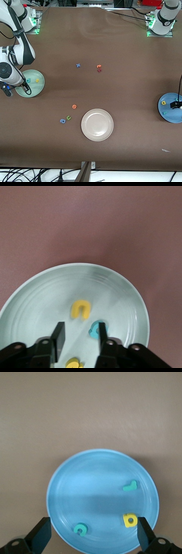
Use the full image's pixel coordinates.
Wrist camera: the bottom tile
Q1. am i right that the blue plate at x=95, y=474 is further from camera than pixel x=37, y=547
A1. yes

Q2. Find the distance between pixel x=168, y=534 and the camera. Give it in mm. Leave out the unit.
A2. 260

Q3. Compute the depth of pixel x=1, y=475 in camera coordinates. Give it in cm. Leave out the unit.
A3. 30.8

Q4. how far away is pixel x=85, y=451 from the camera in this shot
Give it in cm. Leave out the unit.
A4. 24.5

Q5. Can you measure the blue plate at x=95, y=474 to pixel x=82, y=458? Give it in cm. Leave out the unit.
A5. 3.8

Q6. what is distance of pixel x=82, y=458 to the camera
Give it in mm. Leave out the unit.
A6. 260

